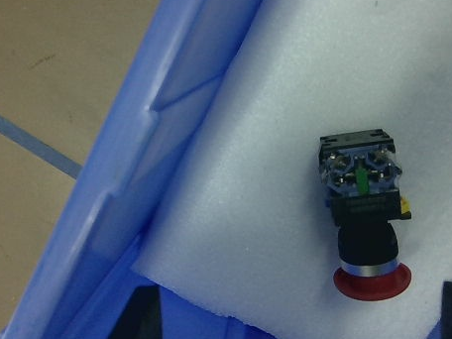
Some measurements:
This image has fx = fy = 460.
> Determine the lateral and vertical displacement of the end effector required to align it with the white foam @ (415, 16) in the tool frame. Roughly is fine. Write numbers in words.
right by sixty-three millimetres, up by one hundred five millimetres
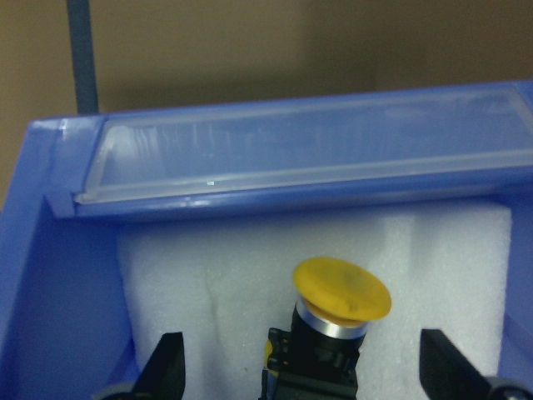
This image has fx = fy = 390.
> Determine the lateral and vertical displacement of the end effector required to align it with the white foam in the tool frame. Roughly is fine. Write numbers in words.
left by thirty-eight millimetres, up by twenty-two millimetres
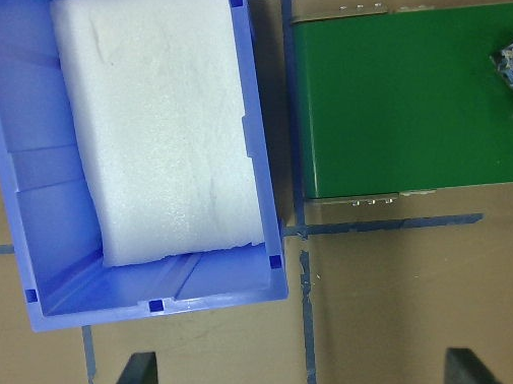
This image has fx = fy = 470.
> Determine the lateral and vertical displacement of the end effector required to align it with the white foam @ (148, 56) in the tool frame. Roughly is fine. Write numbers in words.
left by one hundred nineteen millimetres, up by one hundred fifty-two millimetres
